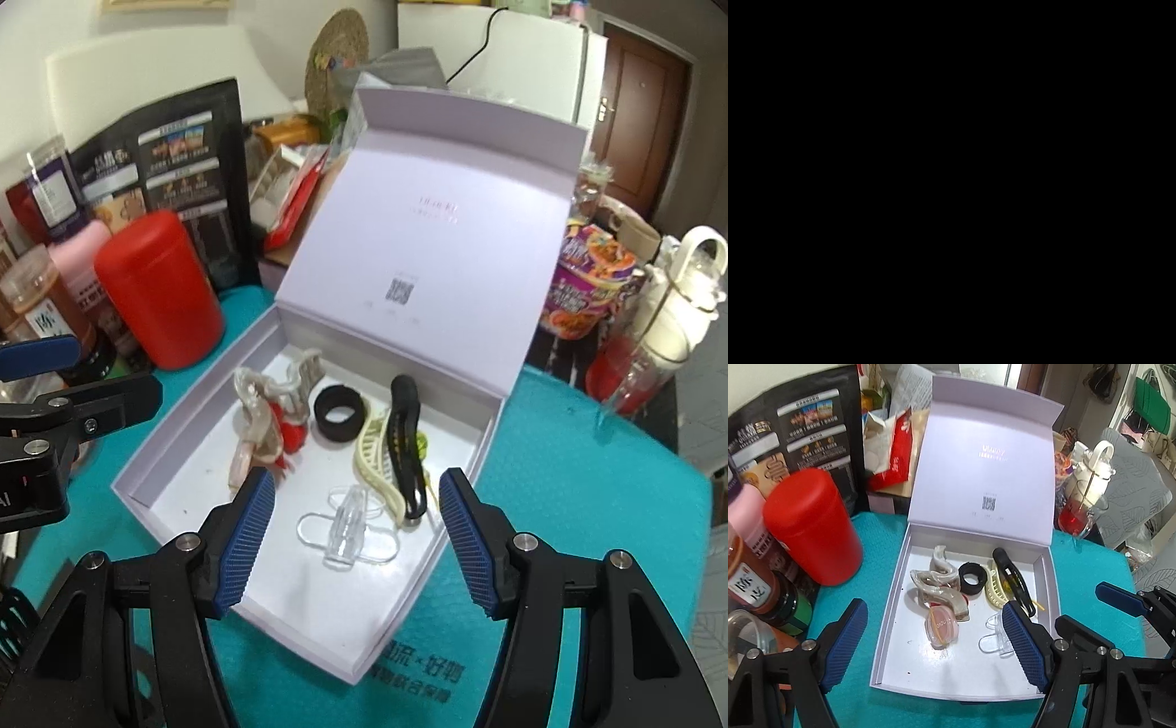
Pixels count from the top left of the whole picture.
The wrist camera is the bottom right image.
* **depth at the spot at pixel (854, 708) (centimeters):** 18.8
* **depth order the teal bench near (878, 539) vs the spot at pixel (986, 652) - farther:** teal bench near (878, 539)
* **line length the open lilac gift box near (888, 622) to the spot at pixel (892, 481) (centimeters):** 20.4
